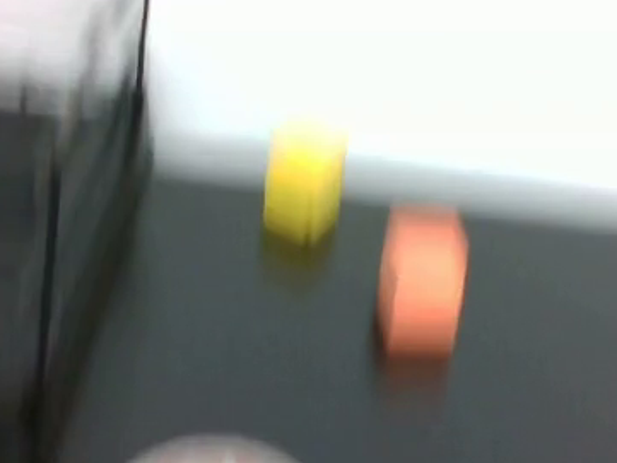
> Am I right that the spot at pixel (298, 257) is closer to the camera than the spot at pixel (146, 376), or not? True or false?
False
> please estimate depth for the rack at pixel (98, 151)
61 centimeters
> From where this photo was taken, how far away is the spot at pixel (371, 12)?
67 centimeters
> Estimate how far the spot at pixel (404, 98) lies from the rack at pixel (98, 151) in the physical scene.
22 centimeters
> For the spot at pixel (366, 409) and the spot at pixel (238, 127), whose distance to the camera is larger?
The spot at pixel (238, 127)
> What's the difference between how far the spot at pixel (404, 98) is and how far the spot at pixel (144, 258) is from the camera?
9 centimeters
